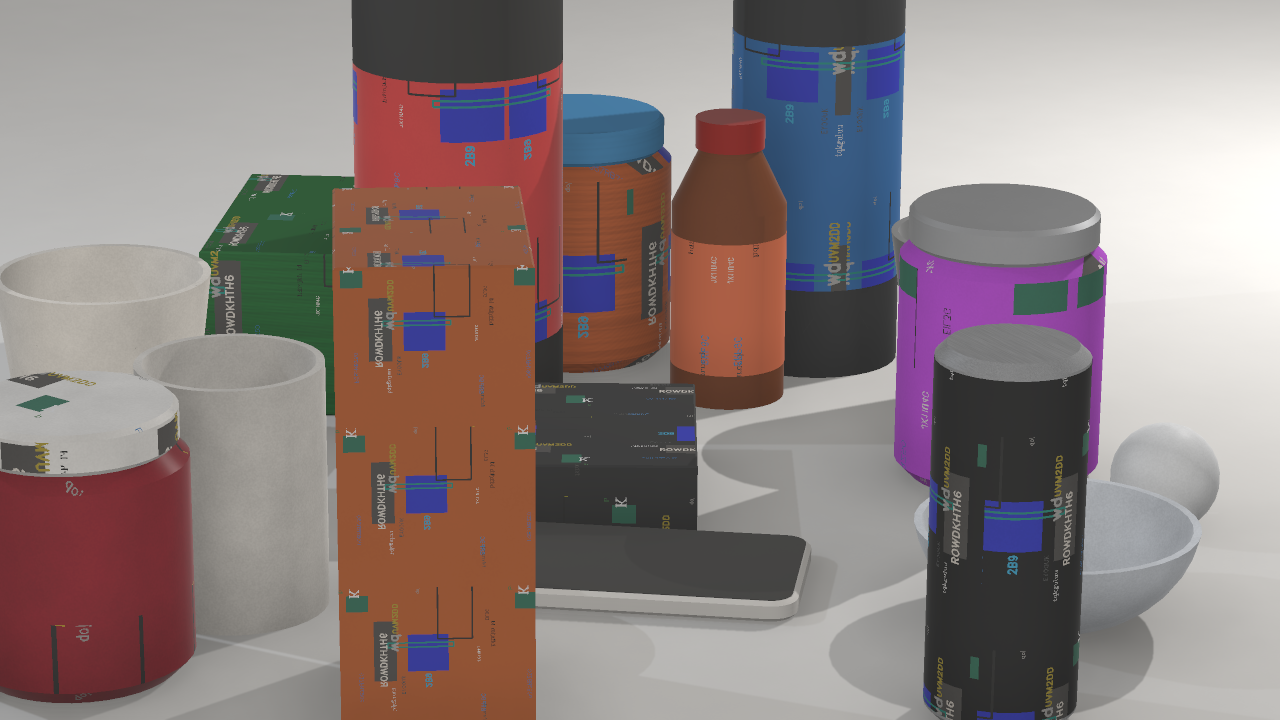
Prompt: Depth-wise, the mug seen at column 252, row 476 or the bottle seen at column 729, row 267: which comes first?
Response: the mug

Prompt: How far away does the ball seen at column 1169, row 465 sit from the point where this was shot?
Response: 1.43 m

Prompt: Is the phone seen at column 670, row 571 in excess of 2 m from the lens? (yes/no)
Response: no

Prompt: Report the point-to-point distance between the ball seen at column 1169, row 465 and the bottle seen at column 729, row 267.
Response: 0.24 m

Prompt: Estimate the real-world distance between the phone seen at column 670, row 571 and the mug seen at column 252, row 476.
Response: 0.17 m

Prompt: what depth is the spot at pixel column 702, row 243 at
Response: 1.57 m

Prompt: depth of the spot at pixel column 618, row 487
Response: 1.44 m

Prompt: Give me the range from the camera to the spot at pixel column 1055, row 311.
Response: 1.46 m

